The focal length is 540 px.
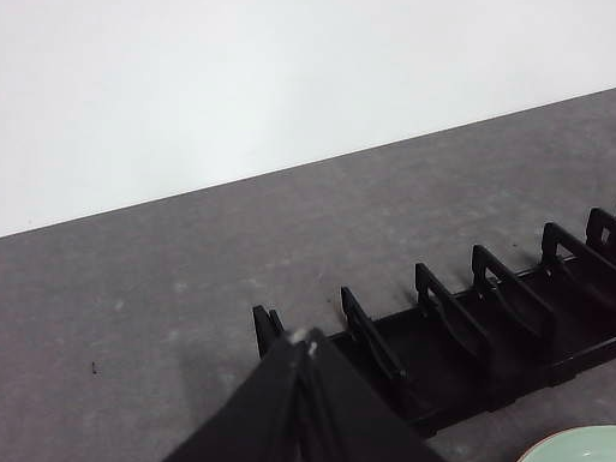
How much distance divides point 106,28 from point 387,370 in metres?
0.49

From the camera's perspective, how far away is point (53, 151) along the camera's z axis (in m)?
0.67

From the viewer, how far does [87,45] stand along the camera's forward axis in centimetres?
62.4

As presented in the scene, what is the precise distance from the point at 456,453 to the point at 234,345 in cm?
21.9

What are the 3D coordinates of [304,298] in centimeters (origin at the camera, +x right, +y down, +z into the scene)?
(-0.4, 7.0, 57.0)

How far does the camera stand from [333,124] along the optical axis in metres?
0.79

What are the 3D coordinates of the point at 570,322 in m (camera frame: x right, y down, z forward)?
(0.238, 0.083, 0.501)

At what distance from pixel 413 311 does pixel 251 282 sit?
0.593ft

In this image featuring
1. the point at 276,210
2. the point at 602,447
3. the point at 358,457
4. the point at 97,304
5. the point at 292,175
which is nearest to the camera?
the point at 358,457

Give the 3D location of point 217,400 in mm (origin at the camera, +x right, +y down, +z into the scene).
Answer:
(-78, 146, 474)

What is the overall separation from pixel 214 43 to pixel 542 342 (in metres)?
0.50

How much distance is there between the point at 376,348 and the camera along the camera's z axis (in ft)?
1.54

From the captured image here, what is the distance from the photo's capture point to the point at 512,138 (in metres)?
0.82

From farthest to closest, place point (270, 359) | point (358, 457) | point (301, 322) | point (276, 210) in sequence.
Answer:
point (276, 210) > point (301, 322) > point (270, 359) > point (358, 457)

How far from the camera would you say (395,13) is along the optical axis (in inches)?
28.68

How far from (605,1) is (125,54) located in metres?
0.71

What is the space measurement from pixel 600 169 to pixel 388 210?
29.6 centimetres

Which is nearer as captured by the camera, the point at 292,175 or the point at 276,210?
the point at 276,210

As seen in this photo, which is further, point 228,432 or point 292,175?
point 292,175

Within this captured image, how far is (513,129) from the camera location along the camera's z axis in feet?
2.78

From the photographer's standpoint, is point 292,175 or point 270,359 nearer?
point 270,359

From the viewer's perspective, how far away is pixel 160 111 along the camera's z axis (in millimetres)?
693

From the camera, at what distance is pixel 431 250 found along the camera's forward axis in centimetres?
62.1
